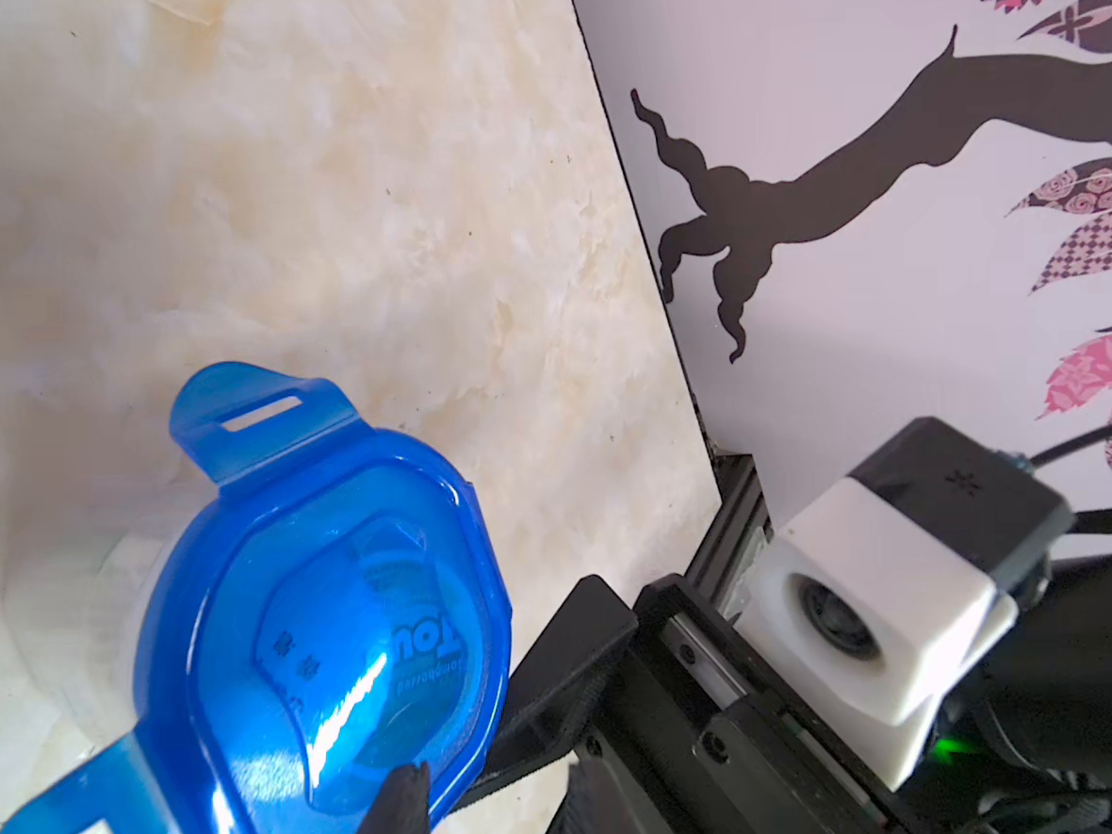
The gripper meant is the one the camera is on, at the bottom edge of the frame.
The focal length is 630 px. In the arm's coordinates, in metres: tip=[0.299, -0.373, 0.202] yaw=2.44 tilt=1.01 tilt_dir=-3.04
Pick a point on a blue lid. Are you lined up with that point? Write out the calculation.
Blue lid: at (322, 665)
Going straight down, the gripper lands at: (341, 753)
Gap right in the image ~ -0.006 m
Gap up in the image ~ 0.016 m
Image right, in the arm's axes = (cos(yaw), sin(yaw)) = (cos(2.44), sin(2.44)) = (-0.764, 0.645)
Image up, in the arm's axes = (-sin(yaw), cos(yaw)) = (-0.645, -0.764)
Move = gap right * image right + gap up * image up = -0.006 * (-0.764, 0.645) + 0.016 * (-0.645, -0.764) = (-0.006, -0.016) m
Target = tip + move = (0.299, -0.373) + (-0.006, -0.016) = (0.293, -0.389) m
Length of the move = sqrt((-0.006)**2 + (-0.016)**2) = 0.017 m
Lined up (within 0.02 m)? 0.017 < 0.02, so yes
